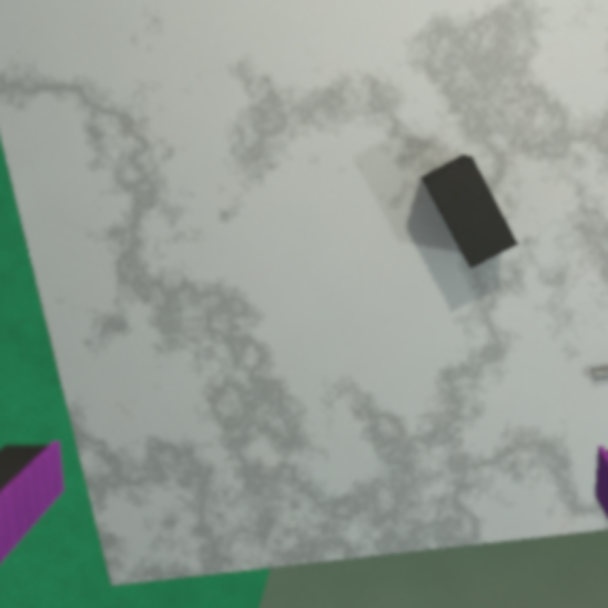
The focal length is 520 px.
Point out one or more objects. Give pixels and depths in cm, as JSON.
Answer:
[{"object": "block", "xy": [469, 210], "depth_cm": 35.9}]

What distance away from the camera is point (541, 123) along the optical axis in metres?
0.378

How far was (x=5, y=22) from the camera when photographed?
16.77 inches

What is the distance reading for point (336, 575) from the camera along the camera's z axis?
1.015 metres

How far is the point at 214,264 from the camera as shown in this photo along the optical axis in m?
0.462

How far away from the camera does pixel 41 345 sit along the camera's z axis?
153.5 centimetres

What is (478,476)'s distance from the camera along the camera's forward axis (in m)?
0.484

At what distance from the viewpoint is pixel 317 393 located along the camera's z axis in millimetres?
484

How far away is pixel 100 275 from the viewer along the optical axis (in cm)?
48.3
